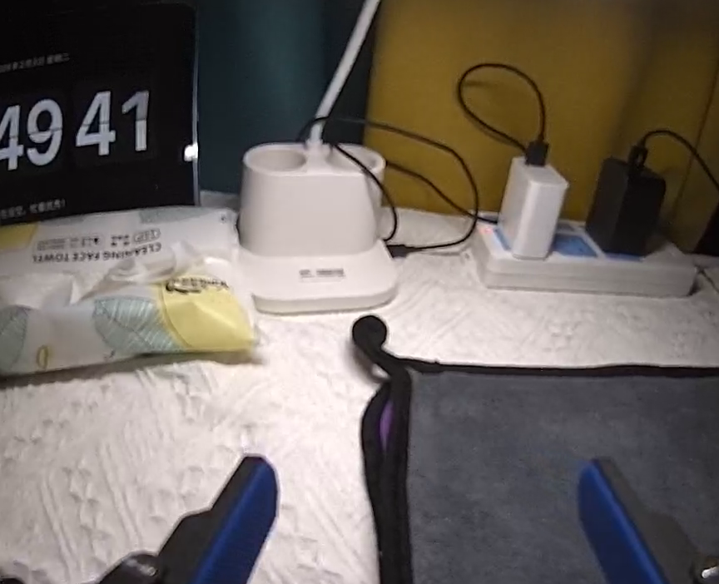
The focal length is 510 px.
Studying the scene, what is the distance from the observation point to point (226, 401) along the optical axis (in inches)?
9.13

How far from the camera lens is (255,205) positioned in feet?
1.024

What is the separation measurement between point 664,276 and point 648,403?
153 millimetres

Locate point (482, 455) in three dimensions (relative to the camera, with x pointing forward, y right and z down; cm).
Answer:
(20.7, 5.2, 7.0)

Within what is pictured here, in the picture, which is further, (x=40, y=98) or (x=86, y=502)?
(x=40, y=98)

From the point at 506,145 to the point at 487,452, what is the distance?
0.828ft

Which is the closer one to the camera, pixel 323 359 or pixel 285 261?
pixel 323 359

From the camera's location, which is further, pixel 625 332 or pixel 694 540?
pixel 625 332

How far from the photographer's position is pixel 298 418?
228mm

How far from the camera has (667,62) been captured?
30.8 centimetres

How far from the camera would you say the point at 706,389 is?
0.822 ft

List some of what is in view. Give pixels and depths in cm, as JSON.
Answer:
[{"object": "bench", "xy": [92, 507], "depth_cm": 17.5}, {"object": "grey towel", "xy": [536, 547], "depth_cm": 16.7}, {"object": "white textured tablecloth", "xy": [92, 464], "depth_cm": 19.2}]

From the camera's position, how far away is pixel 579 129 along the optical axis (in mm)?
351

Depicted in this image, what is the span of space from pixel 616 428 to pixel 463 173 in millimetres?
232

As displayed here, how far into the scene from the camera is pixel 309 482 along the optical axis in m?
0.199

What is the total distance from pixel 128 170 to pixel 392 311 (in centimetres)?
19.7

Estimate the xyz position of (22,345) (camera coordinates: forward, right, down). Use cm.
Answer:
(20.6, -16.4, 2.1)

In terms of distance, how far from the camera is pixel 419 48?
332mm
